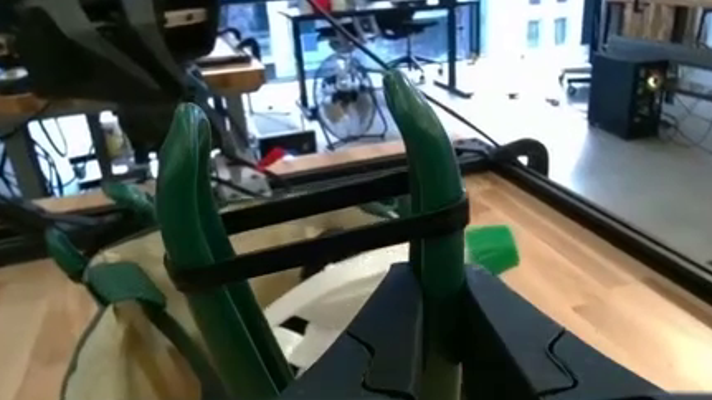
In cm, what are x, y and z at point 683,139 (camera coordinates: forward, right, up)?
(304.5, 196.2, 36.1)

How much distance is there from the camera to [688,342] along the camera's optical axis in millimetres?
349

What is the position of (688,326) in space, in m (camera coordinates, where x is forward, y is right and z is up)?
(0.364, 0.239, -0.091)

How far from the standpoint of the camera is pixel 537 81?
4.26 meters

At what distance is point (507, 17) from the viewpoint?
462.8 cm

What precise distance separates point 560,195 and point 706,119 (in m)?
3.15

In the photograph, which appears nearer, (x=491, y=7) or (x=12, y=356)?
(x=12, y=356)

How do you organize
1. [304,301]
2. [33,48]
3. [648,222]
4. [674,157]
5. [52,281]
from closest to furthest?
1. [304,301]
2. [33,48]
3. [52,281]
4. [648,222]
5. [674,157]

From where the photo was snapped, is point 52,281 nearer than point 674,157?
Yes

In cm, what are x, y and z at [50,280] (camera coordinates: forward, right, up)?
(51.8, -28.2, -7.5)

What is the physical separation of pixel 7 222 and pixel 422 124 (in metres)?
0.56

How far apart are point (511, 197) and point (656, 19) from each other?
333.5 centimetres

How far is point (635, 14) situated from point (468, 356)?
383.9 centimetres

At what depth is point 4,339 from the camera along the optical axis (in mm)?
439

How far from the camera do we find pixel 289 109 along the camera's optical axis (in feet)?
12.24

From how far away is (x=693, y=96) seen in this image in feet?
9.68

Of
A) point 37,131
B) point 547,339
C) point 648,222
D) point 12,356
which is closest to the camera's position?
point 547,339

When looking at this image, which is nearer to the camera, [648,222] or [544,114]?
[648,222]

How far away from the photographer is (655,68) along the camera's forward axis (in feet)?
9.77

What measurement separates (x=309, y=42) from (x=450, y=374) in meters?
4.28

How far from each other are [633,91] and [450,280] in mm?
3390

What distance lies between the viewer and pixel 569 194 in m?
0.55

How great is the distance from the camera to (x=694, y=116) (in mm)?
3103
